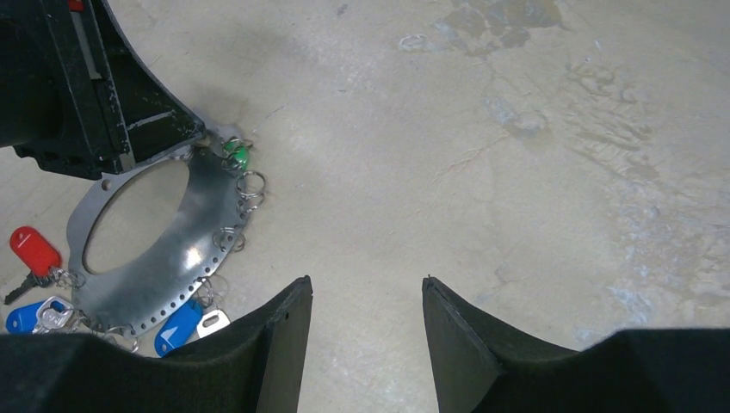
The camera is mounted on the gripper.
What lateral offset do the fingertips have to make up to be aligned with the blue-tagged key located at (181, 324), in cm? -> left by 14.0 cm
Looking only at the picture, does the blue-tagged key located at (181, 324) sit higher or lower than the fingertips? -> lower
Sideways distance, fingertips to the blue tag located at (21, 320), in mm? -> left by 270 mm
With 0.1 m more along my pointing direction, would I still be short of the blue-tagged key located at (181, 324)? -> no
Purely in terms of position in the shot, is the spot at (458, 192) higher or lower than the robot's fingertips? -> higher
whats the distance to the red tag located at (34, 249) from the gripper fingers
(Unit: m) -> 0.301 m
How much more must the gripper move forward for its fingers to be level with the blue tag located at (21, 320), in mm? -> 54 mm
